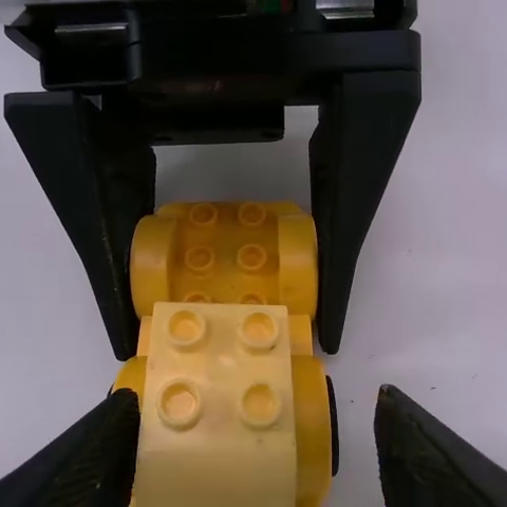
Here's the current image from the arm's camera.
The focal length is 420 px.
Q: Could you work out how far sideways the hand needs to shift to line up with the pale yellow studded block at 218,446?
A: 0.8 centimeters to the left
